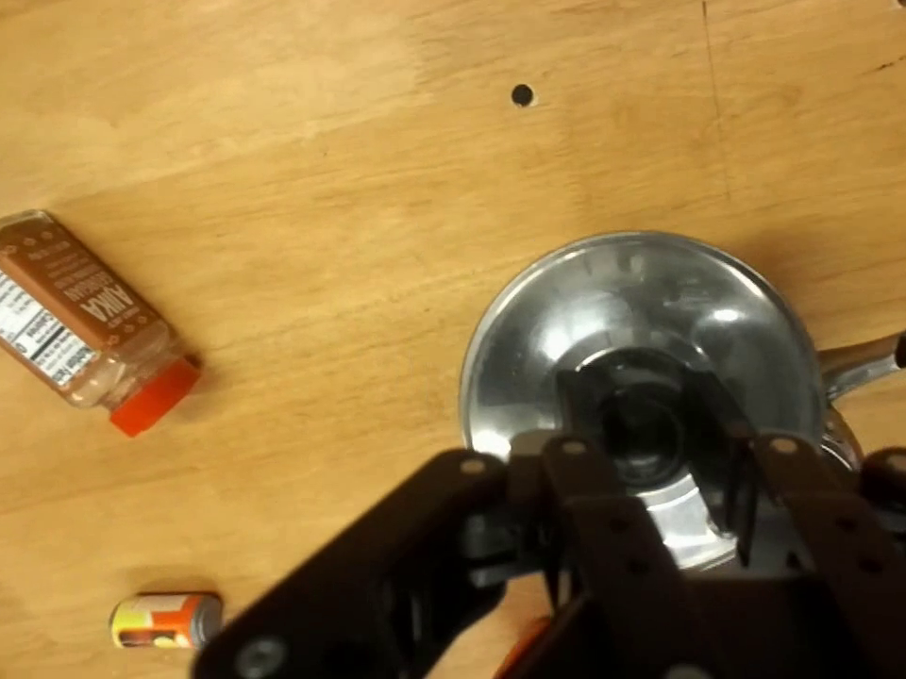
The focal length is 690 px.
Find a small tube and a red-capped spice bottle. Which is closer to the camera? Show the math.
Small tube: pixel (163, 621), depth: about 39.6 cm
Red-capped spice bottle: pixel (67, 306), depth: about 30.1 cm
Depths: 30.1 < 39.6
Answer: red-capped spice bottle
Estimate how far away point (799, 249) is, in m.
0.321
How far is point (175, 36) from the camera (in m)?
0.293
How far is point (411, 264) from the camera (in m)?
0.330
